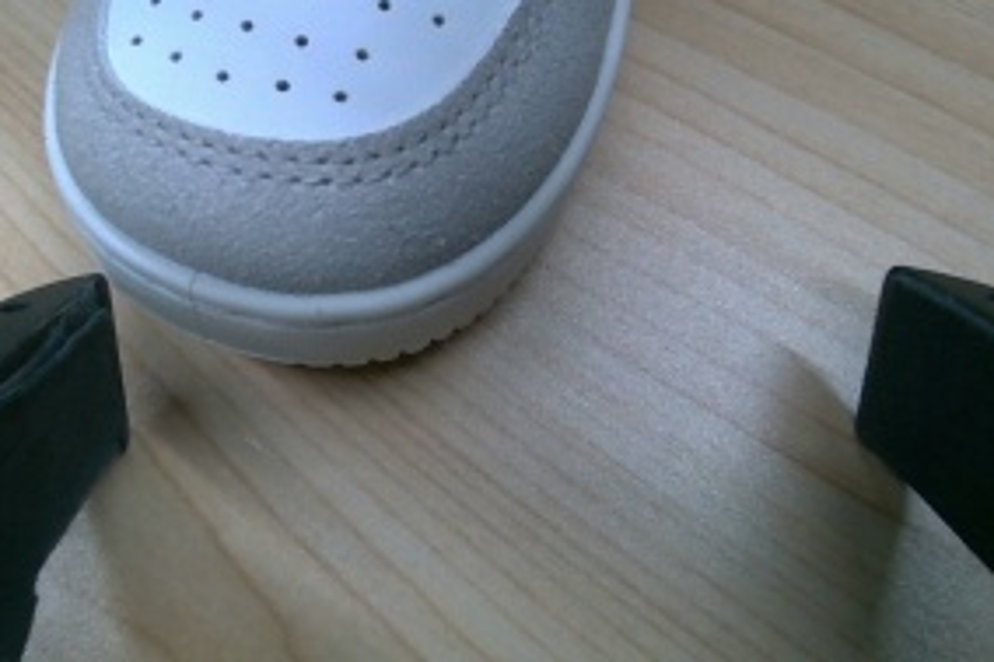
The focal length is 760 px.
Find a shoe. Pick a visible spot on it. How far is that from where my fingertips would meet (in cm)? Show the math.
Where the fingertips would meet: at (485, 299), depth: about 11.2 cm
Shoe: at (341, 43), depth: about 8.4 cm
Forward = object depth - fingertip depth = 8.4 - 11.2 = -2.8 cm
Right of the fingertips: about -1.8 cm
Down from the fingertips: about -3.0 cm
Distance = sqrt(forward^2 + right^2 + down^2) = sqrt((-2.8)^2 + (-1.8)^2 + (-3.0)^2) = 4.5 cm
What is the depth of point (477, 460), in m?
0.101
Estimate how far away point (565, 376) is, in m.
0.106
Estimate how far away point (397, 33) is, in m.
0.085
